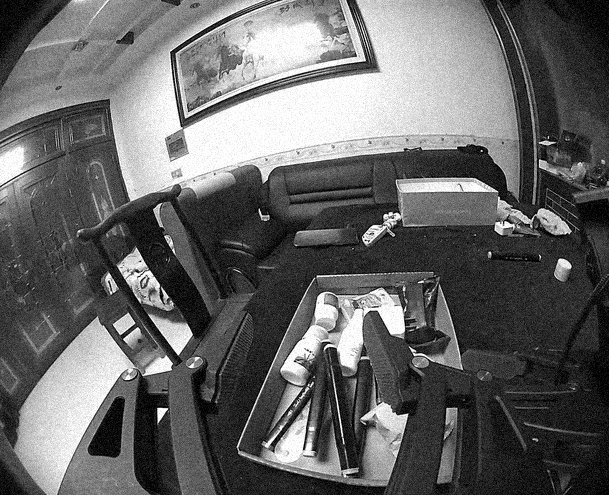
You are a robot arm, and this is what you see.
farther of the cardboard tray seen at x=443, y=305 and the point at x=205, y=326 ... the point at x=205, y=326
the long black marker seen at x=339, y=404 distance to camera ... 17.8 cm
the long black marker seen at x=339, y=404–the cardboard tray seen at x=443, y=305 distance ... 18.3 cm
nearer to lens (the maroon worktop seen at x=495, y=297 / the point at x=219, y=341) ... the point at x=219, y=341
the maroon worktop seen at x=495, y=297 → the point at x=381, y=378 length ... 33.7 cm
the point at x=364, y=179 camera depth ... 144.8 cm
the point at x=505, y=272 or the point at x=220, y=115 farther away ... the point at x=220, y=115
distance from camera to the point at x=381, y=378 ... 8.2 cm
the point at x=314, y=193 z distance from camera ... 156.2 cm
